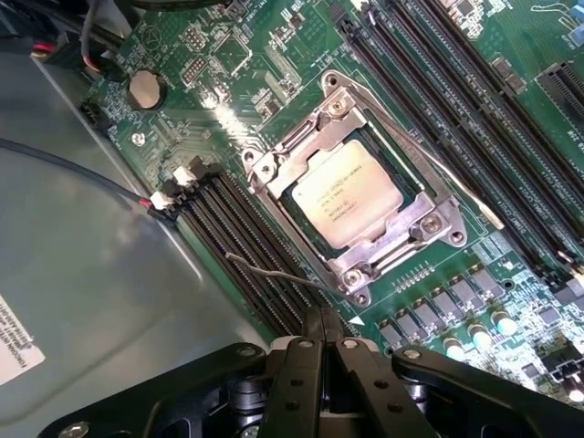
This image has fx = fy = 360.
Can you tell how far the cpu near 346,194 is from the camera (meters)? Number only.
0.172

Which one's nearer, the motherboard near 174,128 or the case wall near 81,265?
case wall

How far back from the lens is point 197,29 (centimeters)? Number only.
18.5

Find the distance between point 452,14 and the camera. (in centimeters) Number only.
15.1

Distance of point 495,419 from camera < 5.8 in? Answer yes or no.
Yes.

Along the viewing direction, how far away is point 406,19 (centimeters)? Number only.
15.3

